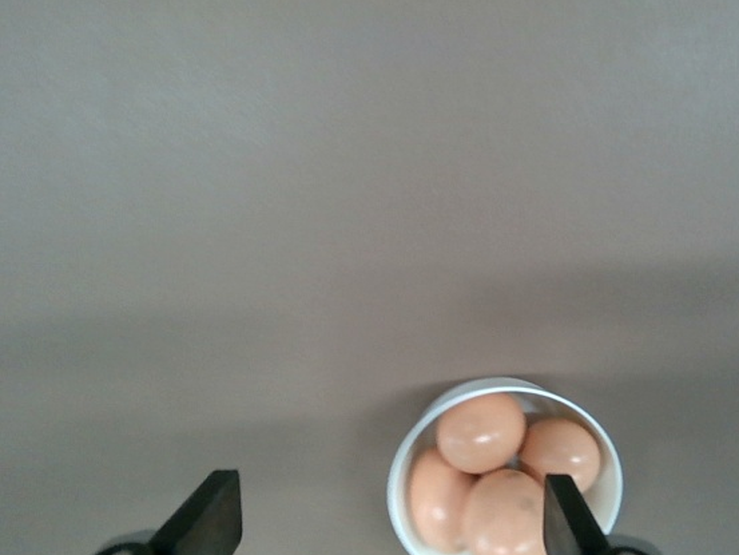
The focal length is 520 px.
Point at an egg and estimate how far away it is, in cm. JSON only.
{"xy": [483, 431], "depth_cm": 25.1}
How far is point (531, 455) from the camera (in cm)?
26.2
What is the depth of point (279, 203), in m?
0.277
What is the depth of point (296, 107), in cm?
26.7
